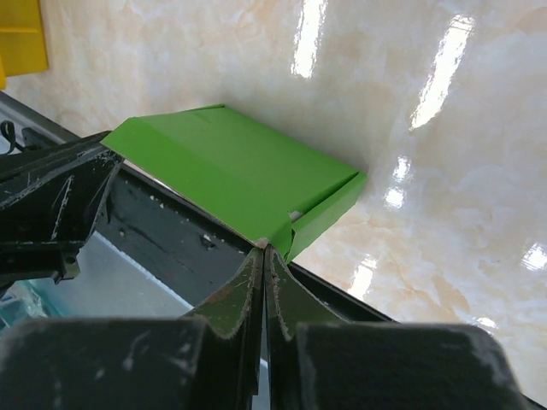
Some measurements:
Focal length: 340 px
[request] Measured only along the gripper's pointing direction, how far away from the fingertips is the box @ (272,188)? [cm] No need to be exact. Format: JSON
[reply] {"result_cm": 3}
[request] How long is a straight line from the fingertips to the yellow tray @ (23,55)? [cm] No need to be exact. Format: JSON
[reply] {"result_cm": 39}
